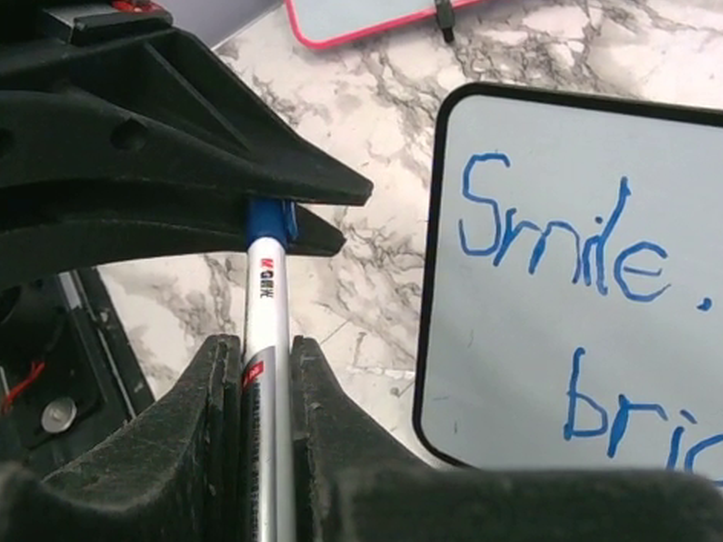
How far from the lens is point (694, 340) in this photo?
0.927 feet

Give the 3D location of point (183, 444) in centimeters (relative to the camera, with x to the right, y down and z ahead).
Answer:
(-2.3, 2.2, 8.3)

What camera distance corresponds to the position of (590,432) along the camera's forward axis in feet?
1.064

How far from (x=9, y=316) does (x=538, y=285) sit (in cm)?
39.6

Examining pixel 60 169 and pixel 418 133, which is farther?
pixel 418 133

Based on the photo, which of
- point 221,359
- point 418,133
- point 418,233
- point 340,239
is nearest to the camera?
point 221,359

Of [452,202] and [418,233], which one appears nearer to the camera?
[452,202]

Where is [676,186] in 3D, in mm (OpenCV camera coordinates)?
(119, -33, 266)

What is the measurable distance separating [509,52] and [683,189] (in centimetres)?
35.3

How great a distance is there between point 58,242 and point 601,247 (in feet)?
0.719

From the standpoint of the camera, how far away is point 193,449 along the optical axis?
0.083 meters

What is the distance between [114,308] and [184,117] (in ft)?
1.327

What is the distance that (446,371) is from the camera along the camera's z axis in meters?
0.361

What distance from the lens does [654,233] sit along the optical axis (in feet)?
0.905

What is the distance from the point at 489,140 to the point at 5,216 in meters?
0.213

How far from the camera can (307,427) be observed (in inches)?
3.62

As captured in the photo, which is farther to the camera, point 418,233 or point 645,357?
point 418,233

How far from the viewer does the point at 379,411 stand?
17.02 inches

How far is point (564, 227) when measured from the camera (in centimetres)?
29.6

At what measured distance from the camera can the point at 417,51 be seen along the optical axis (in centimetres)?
61.6

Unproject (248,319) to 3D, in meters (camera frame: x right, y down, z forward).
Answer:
(-0.025, 0.011, 0.145)

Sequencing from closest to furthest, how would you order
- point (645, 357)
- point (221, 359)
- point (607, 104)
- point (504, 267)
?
point (221, 359) → point (607, 104) → point (645, 357) → point (504, 267)
